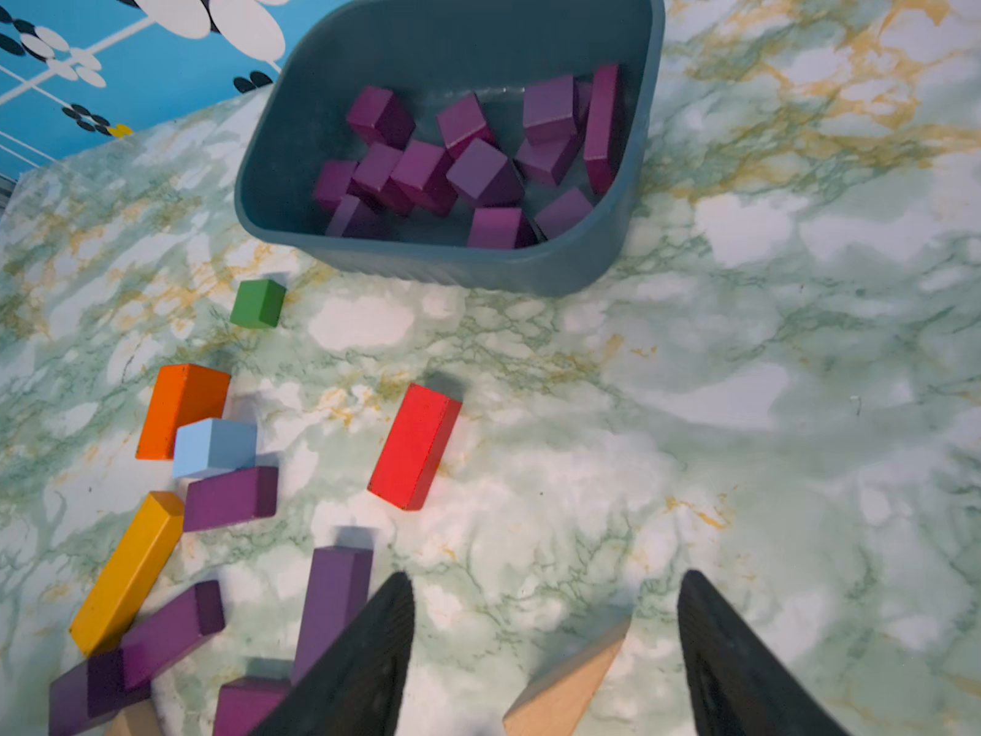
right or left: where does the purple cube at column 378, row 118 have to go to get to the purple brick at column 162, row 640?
left

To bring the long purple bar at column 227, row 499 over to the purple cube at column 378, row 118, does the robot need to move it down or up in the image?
up

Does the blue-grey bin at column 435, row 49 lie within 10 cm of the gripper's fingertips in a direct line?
no

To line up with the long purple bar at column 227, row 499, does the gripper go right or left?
left

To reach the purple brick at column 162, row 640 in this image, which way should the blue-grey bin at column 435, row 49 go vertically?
down

